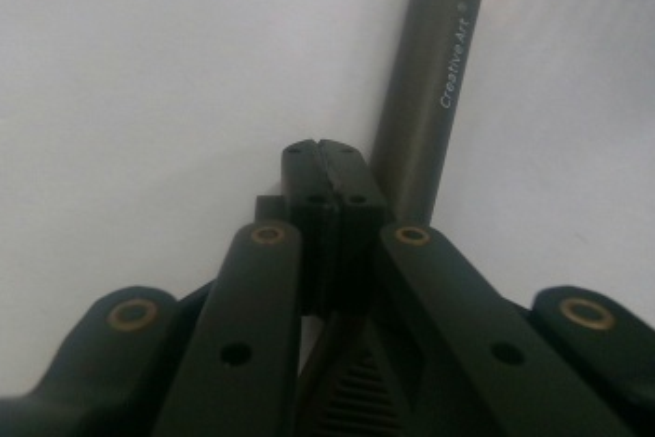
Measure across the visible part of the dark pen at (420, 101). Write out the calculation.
True size ≈ 1.7 cm
Edge pixels: (388, 94), (455, 109)
Apparent size = √((455 - 388)² + (109 - 94)²) = 69 px
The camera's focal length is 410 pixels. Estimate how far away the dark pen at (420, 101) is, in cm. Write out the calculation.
Depth = focal length · true size / apparent size = 410 · 1.7 / 69 = 10.1 cm
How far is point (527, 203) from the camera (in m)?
0.118
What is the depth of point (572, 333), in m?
0.059
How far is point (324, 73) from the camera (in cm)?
11.5
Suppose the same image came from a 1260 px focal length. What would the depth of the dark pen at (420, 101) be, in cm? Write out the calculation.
Depth = focal length · true size / apparent size = 1260 · 1.7 / 69 = 31.0 cm
